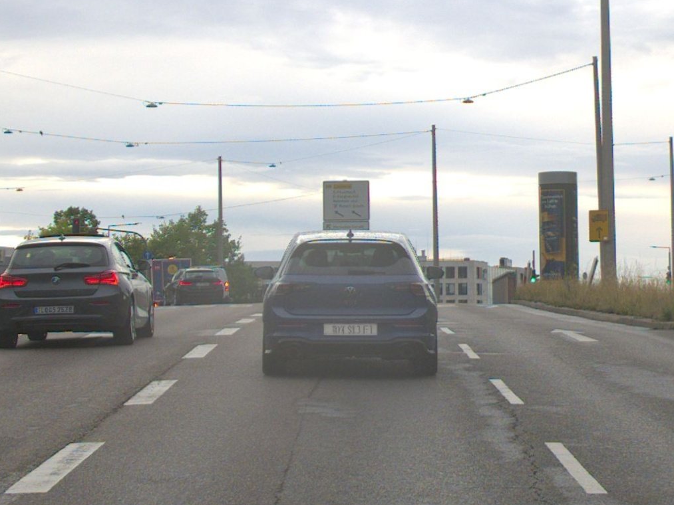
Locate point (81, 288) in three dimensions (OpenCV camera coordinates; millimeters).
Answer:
(-3144, 444, 28156)

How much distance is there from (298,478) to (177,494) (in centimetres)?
111

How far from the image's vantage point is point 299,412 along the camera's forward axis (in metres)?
18.5

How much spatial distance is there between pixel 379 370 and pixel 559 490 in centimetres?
849

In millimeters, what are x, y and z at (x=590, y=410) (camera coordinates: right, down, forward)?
(2045, 1272, 18361)

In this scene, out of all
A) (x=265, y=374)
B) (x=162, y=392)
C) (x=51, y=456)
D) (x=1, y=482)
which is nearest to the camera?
(x=1, y=482)

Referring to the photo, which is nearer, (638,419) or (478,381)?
(638,419)

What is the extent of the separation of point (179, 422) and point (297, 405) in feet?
6.50

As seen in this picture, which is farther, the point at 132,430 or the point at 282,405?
the point at 282,405

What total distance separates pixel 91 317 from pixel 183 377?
5408 millimetres

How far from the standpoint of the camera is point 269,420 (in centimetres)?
1759

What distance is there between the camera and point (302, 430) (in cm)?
1686

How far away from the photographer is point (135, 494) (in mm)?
12936

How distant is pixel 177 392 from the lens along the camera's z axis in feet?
67.9

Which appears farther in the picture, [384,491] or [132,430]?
[132,430]

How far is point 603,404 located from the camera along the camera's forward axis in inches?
757

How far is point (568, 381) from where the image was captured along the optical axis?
72.3ft

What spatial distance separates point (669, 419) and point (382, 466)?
3.97 metres

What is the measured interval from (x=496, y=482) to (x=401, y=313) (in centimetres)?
810

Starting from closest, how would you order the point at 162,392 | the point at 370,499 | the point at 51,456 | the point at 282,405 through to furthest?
the point at 370,499 < the point at 51,456 < the point at 282,405 < the point at 162,392

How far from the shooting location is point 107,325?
92.4ft

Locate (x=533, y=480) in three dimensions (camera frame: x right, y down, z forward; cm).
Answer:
(117, 135, 1352)

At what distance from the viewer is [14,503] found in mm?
12457
